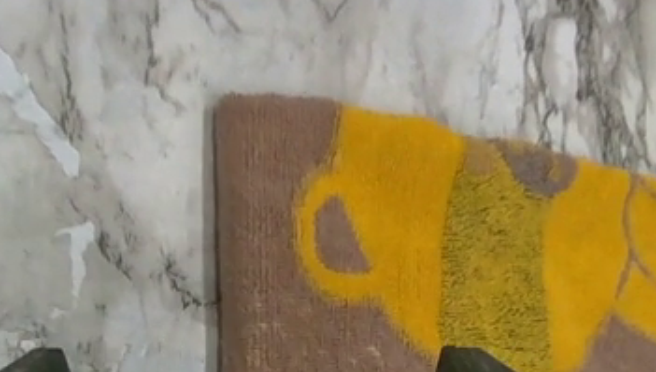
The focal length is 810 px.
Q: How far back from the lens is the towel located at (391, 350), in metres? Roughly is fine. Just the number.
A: 0.22
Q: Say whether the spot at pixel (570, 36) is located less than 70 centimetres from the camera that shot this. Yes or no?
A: Yes.
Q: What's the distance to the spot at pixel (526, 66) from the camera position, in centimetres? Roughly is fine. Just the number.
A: 31
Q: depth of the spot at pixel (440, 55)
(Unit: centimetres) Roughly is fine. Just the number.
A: 28
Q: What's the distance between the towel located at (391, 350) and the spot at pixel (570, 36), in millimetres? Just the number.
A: 173
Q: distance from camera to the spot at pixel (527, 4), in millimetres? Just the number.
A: 322
